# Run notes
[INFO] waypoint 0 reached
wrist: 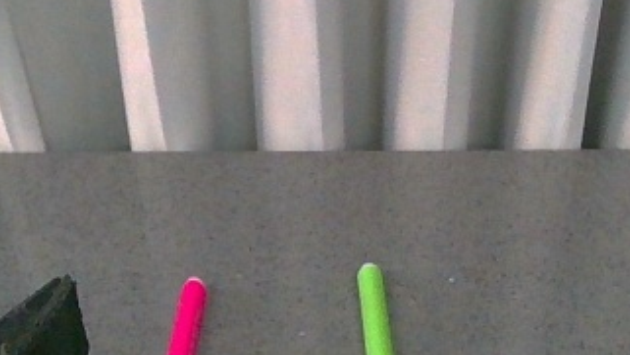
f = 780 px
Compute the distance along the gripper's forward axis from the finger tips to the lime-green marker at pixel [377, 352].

around 24.8 centimeters

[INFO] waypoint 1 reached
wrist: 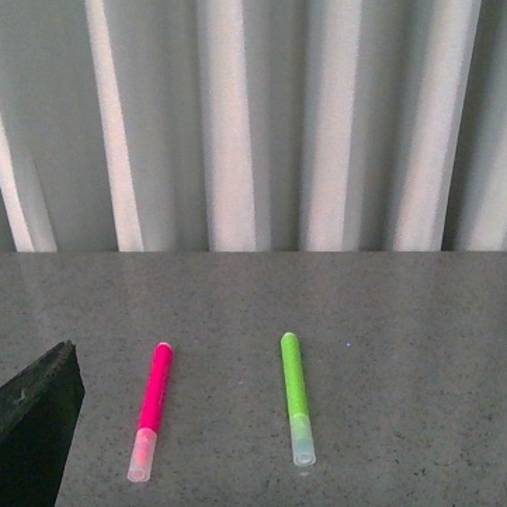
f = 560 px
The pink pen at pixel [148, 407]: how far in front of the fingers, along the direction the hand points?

around 23.5 centimeters

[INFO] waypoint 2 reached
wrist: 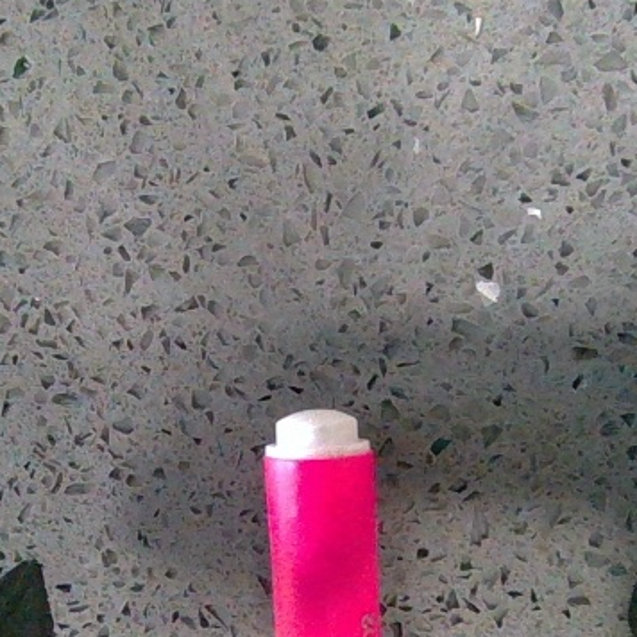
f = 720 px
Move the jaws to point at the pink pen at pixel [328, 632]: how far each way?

0.0 centimeters right and 0.4 centimeters down

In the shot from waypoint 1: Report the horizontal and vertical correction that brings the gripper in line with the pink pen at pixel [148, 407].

9.2 centimeters left and 26.6 centimeters down

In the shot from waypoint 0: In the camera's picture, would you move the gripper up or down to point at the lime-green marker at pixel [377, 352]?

down

